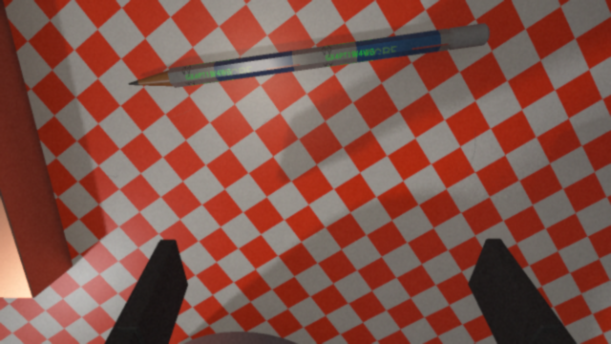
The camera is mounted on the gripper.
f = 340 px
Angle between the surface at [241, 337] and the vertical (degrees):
8
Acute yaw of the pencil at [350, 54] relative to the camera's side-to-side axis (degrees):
8
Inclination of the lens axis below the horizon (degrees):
72
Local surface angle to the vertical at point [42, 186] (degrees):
0
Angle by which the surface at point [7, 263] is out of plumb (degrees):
90
